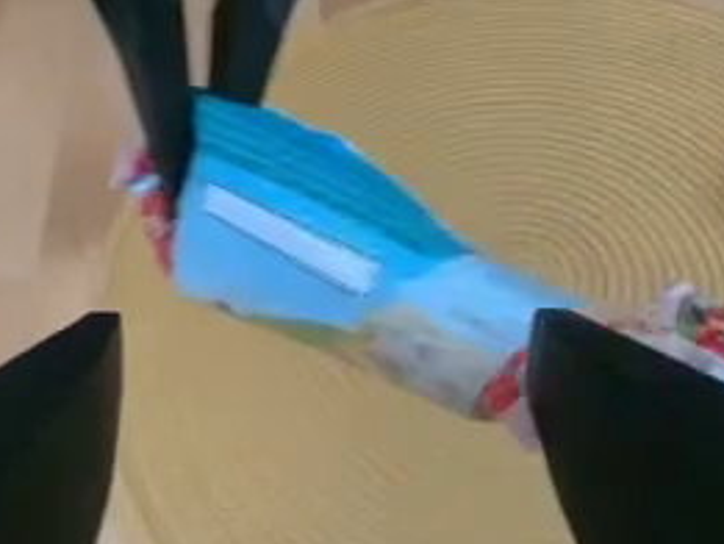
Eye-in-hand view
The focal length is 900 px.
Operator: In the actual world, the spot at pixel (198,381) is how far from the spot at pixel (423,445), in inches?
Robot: about 3.7 in
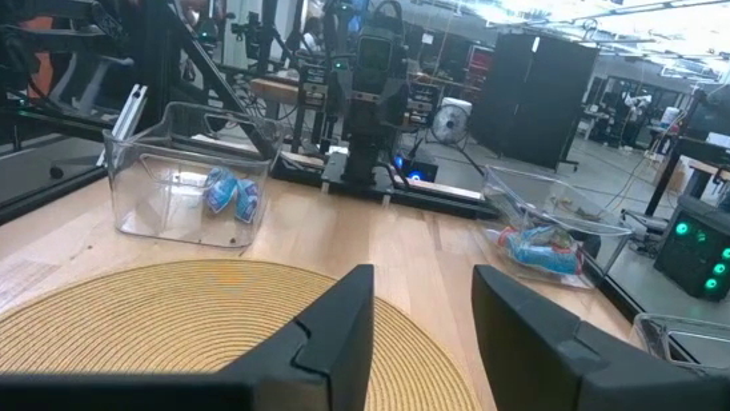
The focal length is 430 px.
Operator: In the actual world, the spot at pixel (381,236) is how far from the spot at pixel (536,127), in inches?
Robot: about 184.0 in
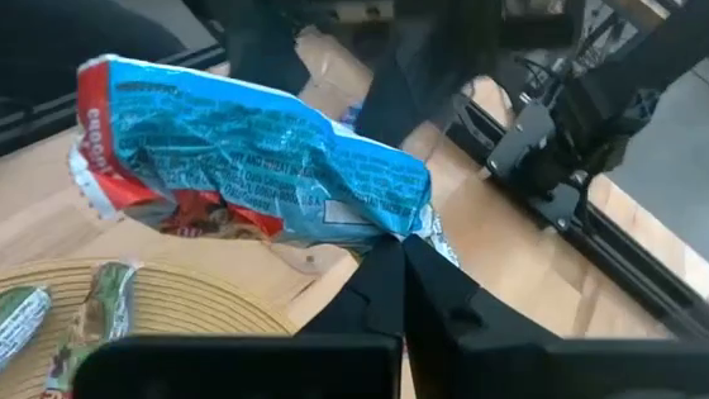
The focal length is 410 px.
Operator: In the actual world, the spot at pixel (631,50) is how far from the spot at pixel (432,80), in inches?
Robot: about 12.8 in
